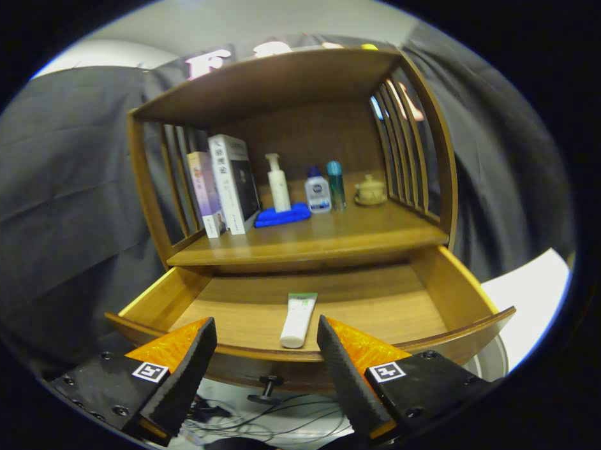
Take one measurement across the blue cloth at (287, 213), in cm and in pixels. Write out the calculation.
Actual size ~ 13.0 cm
Edges: (256, 220), (308, 209)
Apparent size = sqrt((308 - 256)**2 + (220 - 209)**2) = 53 px
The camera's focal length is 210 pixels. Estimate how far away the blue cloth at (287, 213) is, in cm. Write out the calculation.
Distance = focal length * actual size / apparent size = 210 * 13.0 / 53 = 51.5 cm
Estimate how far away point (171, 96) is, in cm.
28.8
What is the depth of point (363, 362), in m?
0.080
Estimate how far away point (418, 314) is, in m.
0.243
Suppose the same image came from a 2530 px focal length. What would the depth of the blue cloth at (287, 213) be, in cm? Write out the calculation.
Distance = focal length * actual size / apparent size = 2530 * 13.0 / 53 = 620.6 cm
